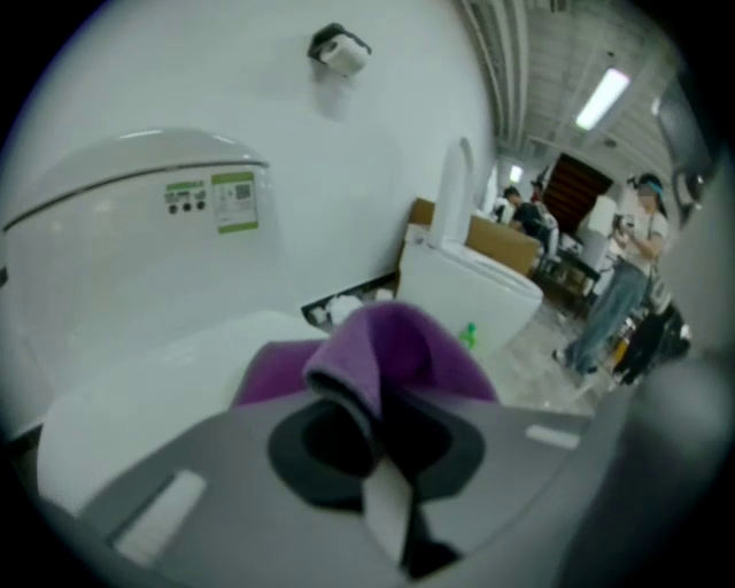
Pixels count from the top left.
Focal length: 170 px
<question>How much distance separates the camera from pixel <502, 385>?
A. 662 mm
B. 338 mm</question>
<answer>A</answer>
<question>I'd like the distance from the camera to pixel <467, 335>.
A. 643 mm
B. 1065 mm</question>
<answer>A</answer>
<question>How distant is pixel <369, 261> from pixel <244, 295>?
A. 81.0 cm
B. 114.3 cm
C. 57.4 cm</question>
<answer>A</answer>
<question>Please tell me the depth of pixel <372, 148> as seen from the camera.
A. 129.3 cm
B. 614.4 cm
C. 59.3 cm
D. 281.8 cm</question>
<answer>C</answer>
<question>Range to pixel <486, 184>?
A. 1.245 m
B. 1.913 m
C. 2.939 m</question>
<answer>C</answer>
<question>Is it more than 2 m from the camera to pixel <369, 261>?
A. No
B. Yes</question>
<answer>A</answer>
